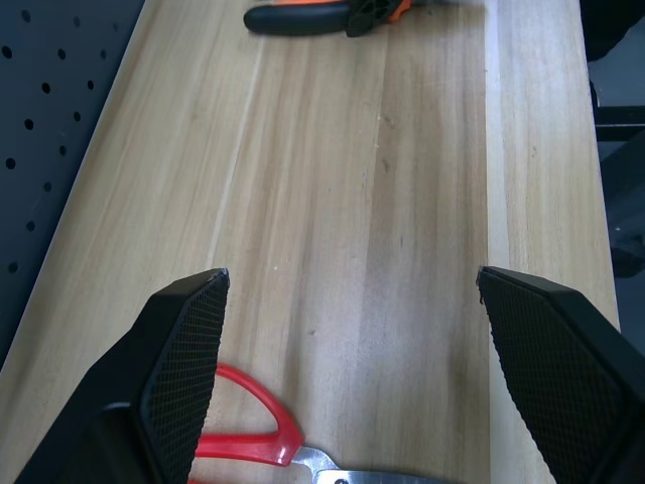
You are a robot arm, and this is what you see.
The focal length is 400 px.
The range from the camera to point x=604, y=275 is 7.4 in.
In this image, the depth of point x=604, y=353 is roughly 2.4 in.
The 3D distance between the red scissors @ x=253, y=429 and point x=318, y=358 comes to 1.8 in.
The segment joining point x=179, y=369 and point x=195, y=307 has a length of 0.5 in.
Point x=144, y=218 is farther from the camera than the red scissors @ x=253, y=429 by 1.8 in.
